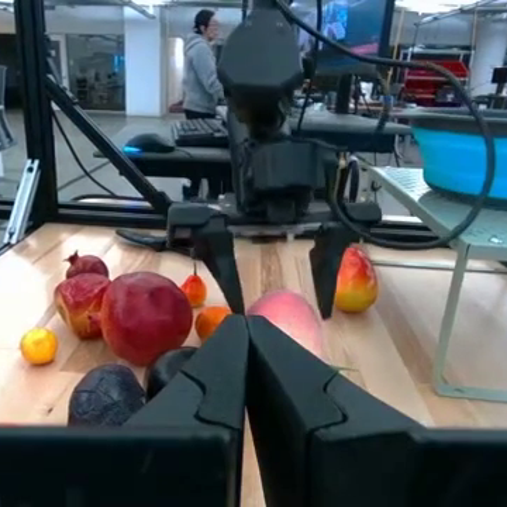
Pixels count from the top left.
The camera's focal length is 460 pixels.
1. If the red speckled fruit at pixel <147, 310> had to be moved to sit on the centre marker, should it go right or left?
Right
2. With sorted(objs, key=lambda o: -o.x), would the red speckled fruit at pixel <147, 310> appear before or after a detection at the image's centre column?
After
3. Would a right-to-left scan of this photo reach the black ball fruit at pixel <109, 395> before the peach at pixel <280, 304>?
No
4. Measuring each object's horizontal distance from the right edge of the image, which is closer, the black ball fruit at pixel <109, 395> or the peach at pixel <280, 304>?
The peach
